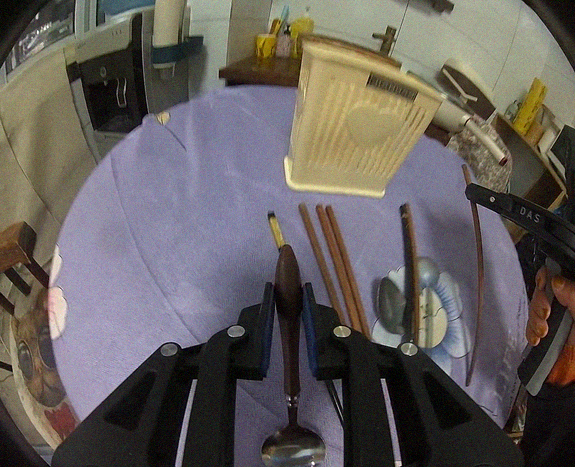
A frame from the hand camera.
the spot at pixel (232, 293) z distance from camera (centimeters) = 17.1
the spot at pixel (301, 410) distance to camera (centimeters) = 12.4
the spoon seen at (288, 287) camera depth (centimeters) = 11.9
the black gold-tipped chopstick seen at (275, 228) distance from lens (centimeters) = 20.9
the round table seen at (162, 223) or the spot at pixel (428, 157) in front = round table seen at (162, 223)
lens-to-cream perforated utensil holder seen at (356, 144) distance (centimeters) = 20.2
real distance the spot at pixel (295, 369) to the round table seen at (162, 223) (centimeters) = 17.9
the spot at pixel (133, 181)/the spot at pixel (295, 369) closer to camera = spot at pixel (295, 369)
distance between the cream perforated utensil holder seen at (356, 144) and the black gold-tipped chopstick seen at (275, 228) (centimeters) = 11.7
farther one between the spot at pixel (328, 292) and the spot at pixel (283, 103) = spot at pixel (283, 103)
